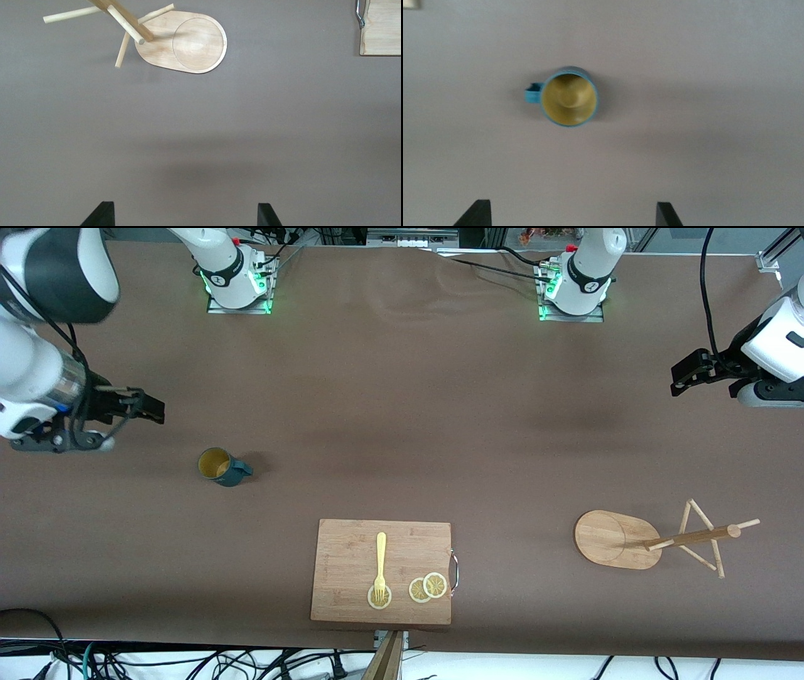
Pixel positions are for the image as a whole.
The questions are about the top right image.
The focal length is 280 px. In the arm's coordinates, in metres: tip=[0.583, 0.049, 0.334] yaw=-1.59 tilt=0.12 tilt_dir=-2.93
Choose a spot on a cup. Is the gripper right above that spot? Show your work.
Cup: pixel (569, 99)
Going straight down, the gripper lands at: (581, 94)
Offset right in the image ≈ -0.021 m
Offset up in the image ≈ -0.008 m
Image right, in the arm's axes = (cos(yaw), sin(yaw)) = (cos(-1.59), sin(-1.59)) = (-0.019, -1.000)
Image up, in the arm's axes = (-sin(yaw), cos(yaw)) = (1.000, -0.019)
Move = offset right × image right + offset up × image up = -0.021 × (-0.019, -1.000) + (-0.008) × (1.000, -0.019) = (-0.008, 0.021) m
Target = tip + move = (0.583, 0.049) + (-0.008, 0.021) = (0.575, 0.070) m
Distance to move = √((-0.008)² + 0.021²) = 0.022 m
Lined up (within 0.02 m)? 0.022 ≥ 0.02, so no
